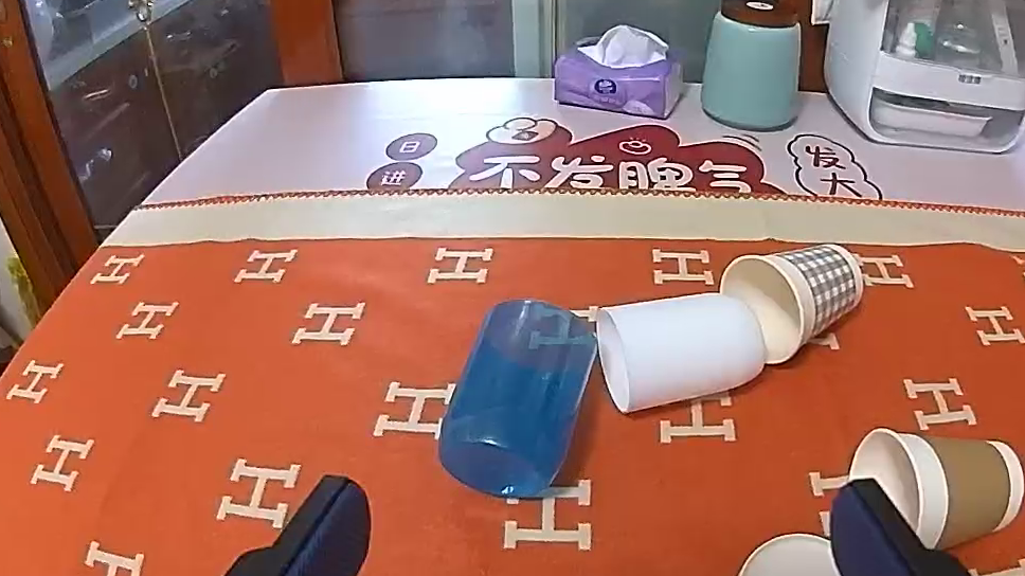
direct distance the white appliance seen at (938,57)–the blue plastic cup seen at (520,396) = 62 centimeters
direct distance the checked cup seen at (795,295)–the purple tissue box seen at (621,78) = 43 centimeters
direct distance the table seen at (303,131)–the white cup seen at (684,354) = 58 centimeters
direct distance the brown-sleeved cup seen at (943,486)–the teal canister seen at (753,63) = 53 centimeters
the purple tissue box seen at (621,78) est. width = 15 centimeters
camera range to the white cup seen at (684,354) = 38 centimeters
